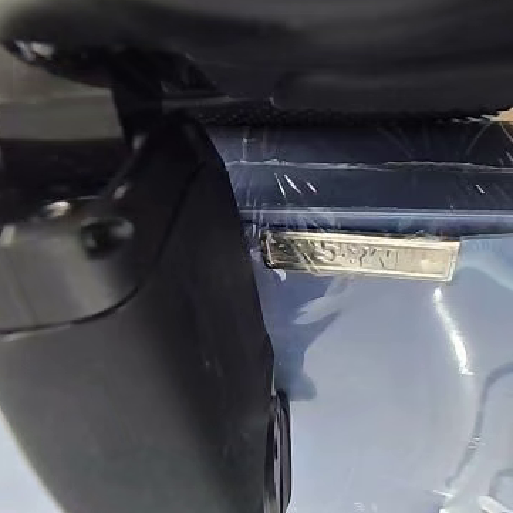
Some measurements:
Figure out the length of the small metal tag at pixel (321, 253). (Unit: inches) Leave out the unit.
1.6

